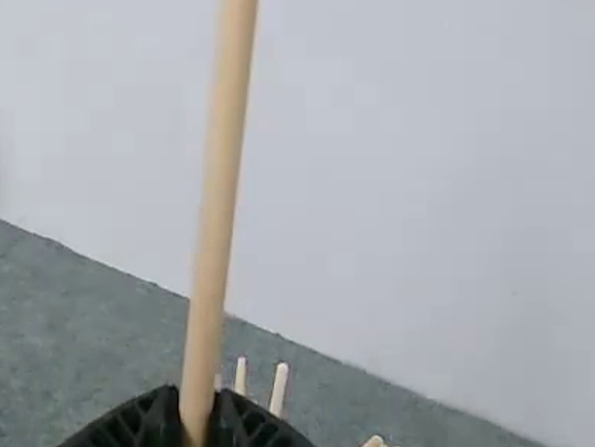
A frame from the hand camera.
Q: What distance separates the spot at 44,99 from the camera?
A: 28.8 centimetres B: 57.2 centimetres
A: B
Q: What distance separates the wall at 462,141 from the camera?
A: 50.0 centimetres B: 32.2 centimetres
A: A
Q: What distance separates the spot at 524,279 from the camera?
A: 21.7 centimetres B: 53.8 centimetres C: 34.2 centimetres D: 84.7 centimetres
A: B
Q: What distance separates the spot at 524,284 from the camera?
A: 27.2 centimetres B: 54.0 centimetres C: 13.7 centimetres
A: B
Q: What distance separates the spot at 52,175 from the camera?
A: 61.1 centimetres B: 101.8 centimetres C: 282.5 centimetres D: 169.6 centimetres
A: A
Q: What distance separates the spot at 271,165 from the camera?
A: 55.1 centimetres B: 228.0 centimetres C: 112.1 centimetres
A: A
